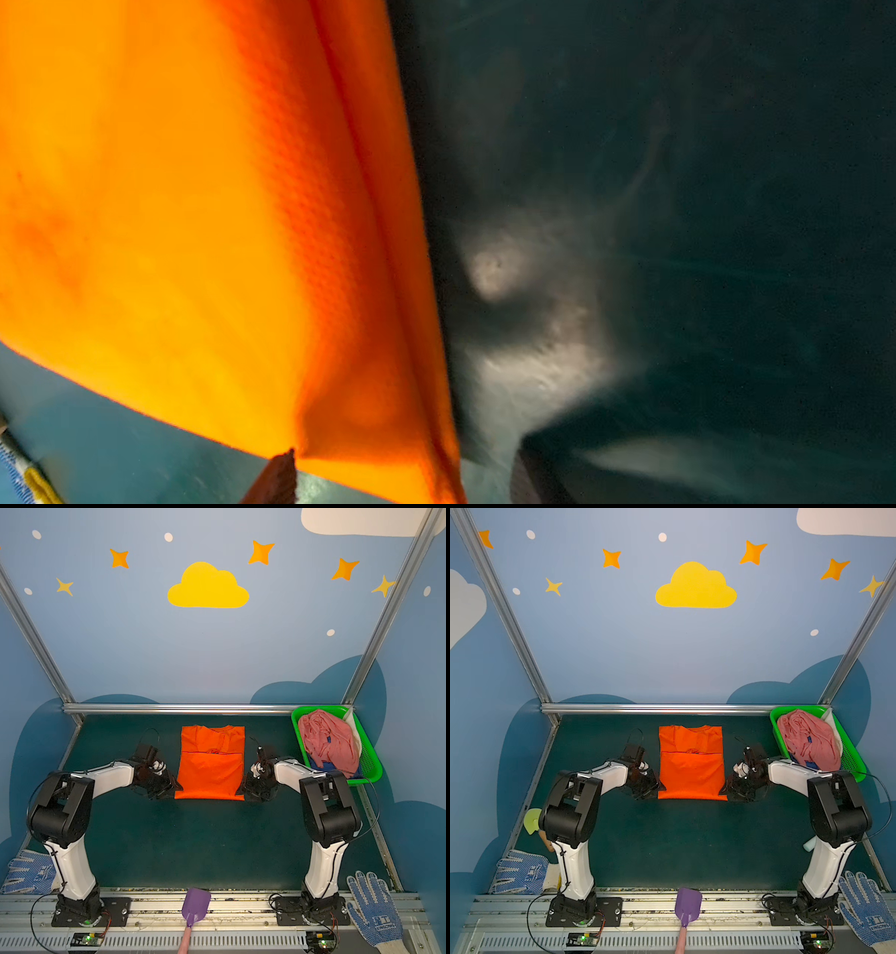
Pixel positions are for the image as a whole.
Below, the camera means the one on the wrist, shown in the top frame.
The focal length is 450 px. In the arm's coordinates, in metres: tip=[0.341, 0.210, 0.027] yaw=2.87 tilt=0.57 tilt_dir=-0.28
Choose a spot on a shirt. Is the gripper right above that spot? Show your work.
Shirt: pixel (143, 131)
Spot straight below the gripper: (391, 482)
Offset right in the image ≈ -0.049 m
Offset up in the image ≈ 0.065 m
Image right, in the arm's axes = (cos(yaw), sin(yaw)) = (cos(2.87), sin(2.87)) = (-0.963, 0.268)
Image up, in the arm's axes = (-sin(yaw), cos(yaw)) = (-0.268, -0.963)
Move = offset right × image right + offset up × image up = -0.049 × (-0.963, 0.268) + 0.065 × (-0.268, -0.963) = (0.030, -0.076) m
Target = tip + move = (0.341, 0.210) + (0.030, -0.076) = (0.371, 0.134) m
Distance to move = √(0.030² + (-0.076)²) = 0.082 m
Lined up (within 0.02 m)? 0.082 ≥ 0.02, so no
